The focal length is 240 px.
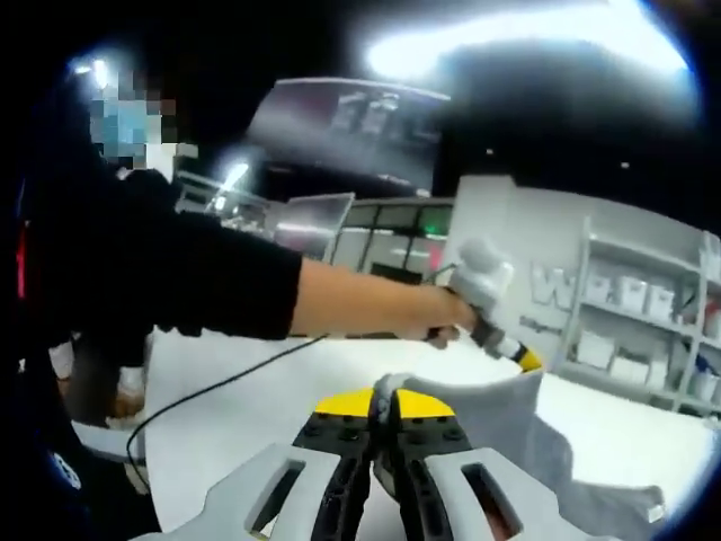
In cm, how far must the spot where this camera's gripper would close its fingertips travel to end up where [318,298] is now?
12.5

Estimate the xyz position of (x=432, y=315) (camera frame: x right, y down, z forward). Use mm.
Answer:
(68, 41, 280)

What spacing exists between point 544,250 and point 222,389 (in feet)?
9.483

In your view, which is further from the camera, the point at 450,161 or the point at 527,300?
the point at 450,161

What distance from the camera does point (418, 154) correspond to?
21.48 inches

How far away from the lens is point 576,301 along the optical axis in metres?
1.845

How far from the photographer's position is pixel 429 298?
0.280 metres

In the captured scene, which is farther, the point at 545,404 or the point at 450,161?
the point at 450,161

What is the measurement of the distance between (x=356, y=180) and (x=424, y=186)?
0.175 metres

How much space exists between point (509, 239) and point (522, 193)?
637 millimetres

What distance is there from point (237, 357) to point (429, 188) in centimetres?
56.2

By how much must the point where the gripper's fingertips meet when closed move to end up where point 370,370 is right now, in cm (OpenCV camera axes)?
(-2.3, 14.7, 38.6)

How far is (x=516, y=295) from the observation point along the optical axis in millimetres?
2301

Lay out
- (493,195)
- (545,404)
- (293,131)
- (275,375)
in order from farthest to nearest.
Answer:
(493,195) → (293,131) → (545,404) → (275,375)

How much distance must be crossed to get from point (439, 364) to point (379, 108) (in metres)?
0.774

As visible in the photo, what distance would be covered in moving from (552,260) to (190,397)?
2.916m

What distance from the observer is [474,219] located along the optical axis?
2724 millimetres

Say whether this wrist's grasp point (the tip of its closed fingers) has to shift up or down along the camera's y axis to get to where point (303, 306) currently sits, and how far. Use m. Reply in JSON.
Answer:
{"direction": "up", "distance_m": 0.031}

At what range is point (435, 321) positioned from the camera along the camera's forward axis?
285 millimetres

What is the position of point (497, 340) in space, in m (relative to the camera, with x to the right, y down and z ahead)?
(0.150, 0.074, 0.261)

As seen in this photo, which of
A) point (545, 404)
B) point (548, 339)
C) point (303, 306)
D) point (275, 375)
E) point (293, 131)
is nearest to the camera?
point (303, 306)

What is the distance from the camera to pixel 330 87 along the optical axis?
556 millimetres

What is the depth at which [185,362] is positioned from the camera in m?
0.273

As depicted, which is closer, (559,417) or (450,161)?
(559,417)

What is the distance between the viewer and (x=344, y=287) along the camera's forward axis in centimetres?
24.3

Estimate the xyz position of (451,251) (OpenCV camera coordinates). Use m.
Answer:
(0.942, -0.356, 2.850)

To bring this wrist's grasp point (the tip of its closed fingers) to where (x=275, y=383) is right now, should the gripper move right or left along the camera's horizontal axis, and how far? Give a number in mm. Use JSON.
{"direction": "left", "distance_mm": 173}
